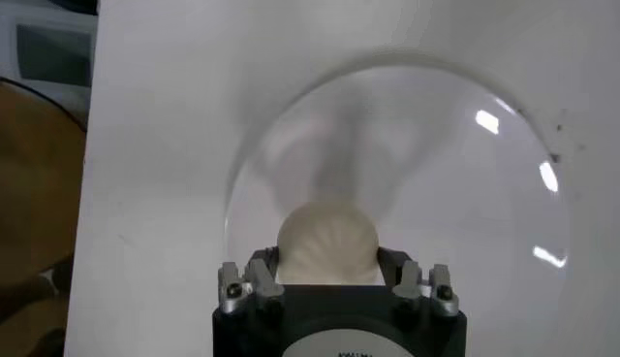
(1) Does the surface at (63, 202) sit beyond the 60 inches mark from the camera? Answer yes or no.
Solution: no
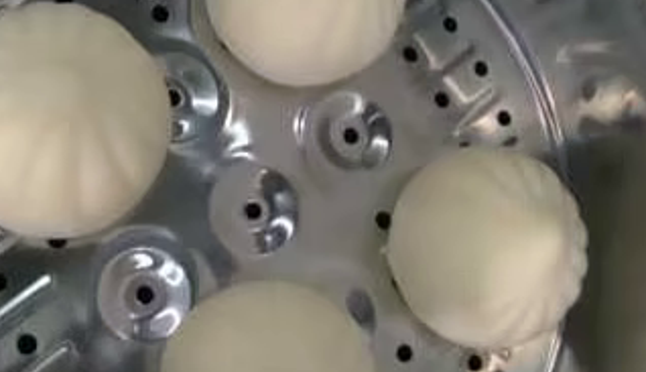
(2) Does the perforated tray at (263, 210) sit beyond the 20 inches mark from the camera? Answer yes or no.
Solution: no
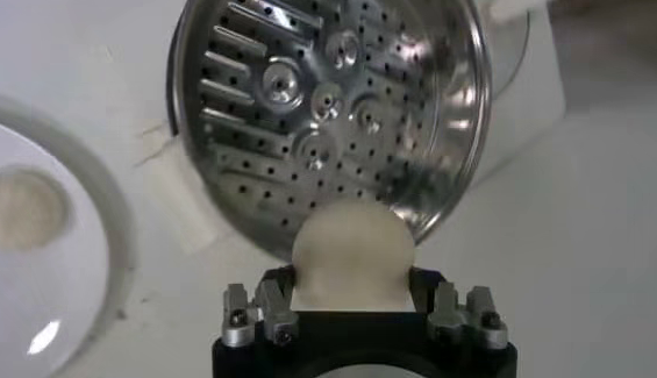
(3) Does the baozi at (350, 252) sit beyond the 6 inches mark from the camera? Answer yes or no.
Solution: yes
